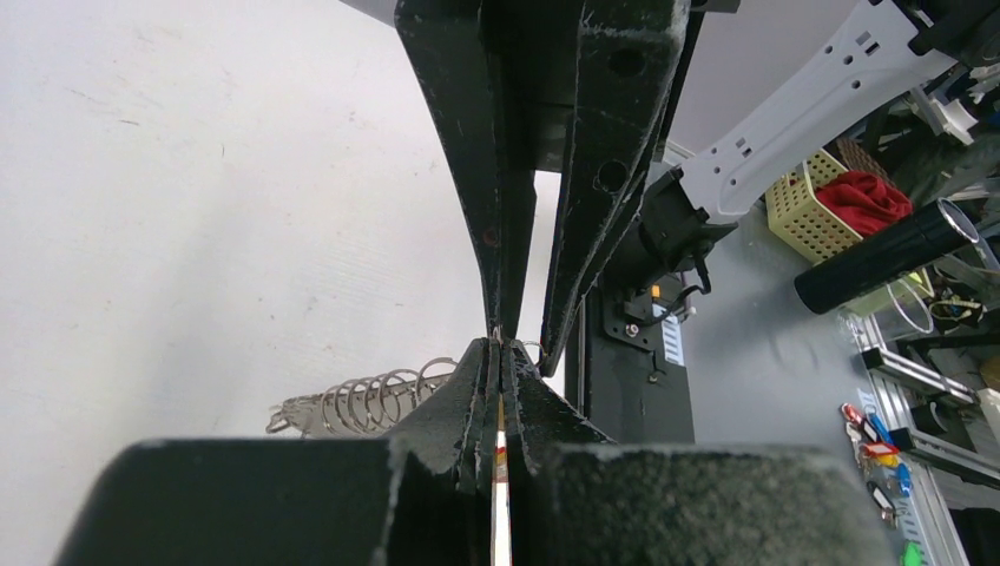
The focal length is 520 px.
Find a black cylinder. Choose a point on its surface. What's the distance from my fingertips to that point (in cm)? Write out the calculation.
Where the fingertips would meet: at (501, 349), depth ≈ 14.9 cm
Black cylinder: at (935, 230), depth ≈ 64.6 cm
Forward = object depth − fingertip depth = 64.6 − 14.9 = 49.7 cm
Right of the fingertips ≈ 54.9 cm
Down from the fingertips ≈ -8.9 cm
Distance = √(forward² + right² + down²) = √(49.7² + 54.9² + (-8.9)²) = 74.6 cm
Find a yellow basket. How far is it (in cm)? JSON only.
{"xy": [803, 223], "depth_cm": 80.4}
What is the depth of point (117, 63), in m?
0.42
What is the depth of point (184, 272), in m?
0.37
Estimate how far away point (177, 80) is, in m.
0.44
